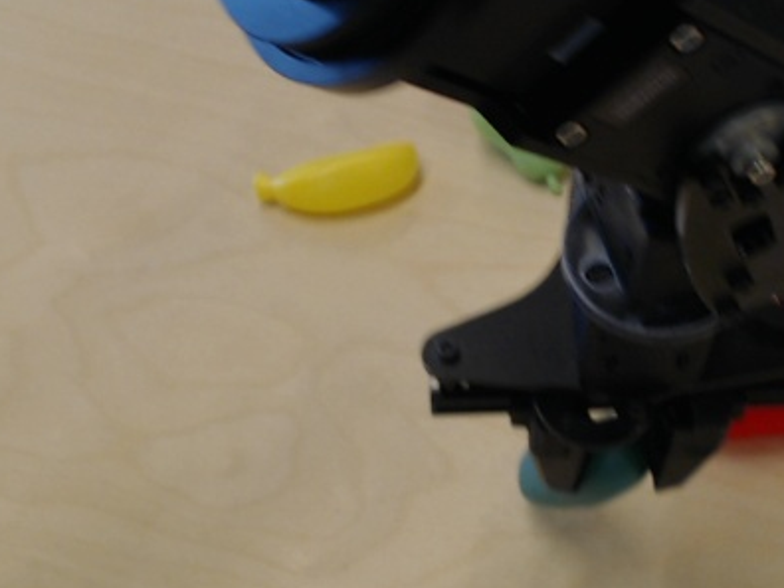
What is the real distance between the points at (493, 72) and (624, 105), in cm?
2.1
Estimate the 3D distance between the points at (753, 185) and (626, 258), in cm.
4.8
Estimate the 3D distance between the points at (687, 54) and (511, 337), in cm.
13.6
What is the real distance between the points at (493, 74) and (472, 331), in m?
0.134
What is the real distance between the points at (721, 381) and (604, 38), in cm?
13.9
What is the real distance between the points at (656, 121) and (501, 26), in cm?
3.3
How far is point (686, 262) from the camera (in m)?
0.233
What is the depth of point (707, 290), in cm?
22.8
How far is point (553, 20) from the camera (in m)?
0.163
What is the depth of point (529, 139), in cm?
17.6
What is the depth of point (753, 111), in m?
0.185
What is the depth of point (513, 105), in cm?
17.8
